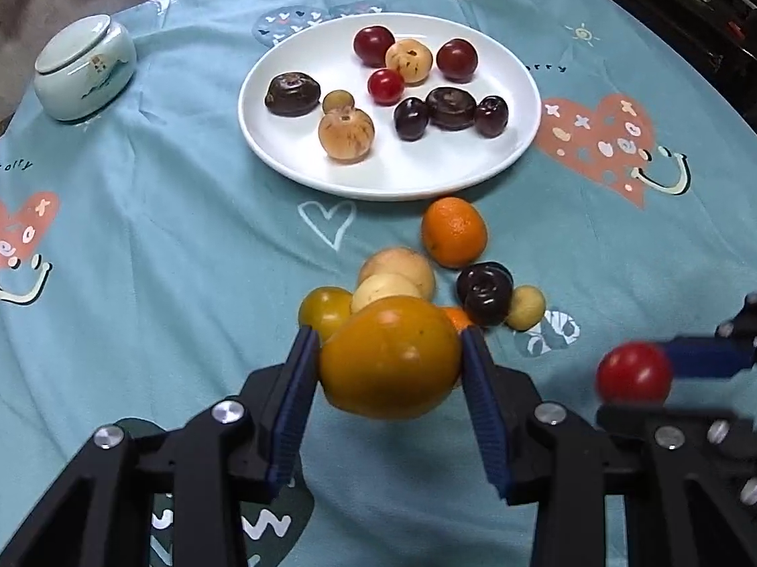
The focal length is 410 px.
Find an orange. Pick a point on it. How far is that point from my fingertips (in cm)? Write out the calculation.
Where the fingertips would meet: pixel (386, 337), depth ~ 13.1 cm
Orange: pixel (452, 229), depth ~ 24.5 cm
Forward = object depth - fingertip depth = 24.5 - 13.1 = 11.4 cm
Right of the fingertips ~ 3.9 cm
Down from the fingertips ~ -3.5 cm
Distance = sqrt(forward**2 + right**2 + down**2) = sqrt(11.4**2 + 3.9**2 + (-3.5)**2) = 12.5 cm
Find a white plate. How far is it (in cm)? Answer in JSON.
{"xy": [441, 162], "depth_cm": 31.2}
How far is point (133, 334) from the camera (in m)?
0.235
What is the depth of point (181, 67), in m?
0.403
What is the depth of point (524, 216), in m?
0.291
